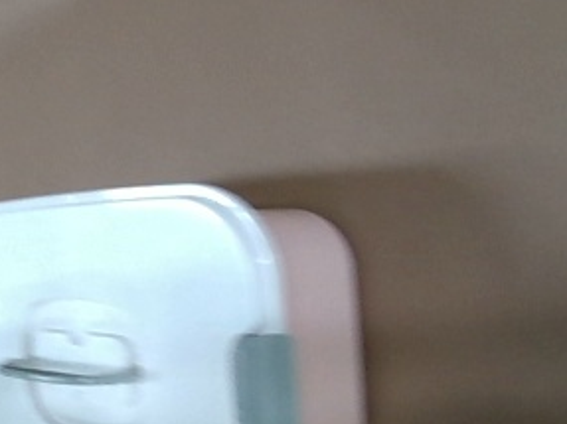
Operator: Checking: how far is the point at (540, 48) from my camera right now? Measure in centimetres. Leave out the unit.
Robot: 47.9
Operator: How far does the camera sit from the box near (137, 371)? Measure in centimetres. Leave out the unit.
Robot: 47.6
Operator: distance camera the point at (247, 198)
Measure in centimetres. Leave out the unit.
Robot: 60.2
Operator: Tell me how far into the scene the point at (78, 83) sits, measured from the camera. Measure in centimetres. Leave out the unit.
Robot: 70.4
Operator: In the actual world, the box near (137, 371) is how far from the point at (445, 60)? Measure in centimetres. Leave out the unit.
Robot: 28.0
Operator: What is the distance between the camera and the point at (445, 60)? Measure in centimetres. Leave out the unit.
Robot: 51.1
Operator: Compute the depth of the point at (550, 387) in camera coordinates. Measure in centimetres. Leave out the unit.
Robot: 48.6
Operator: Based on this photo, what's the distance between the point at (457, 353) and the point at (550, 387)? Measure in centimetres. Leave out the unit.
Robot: 5.9
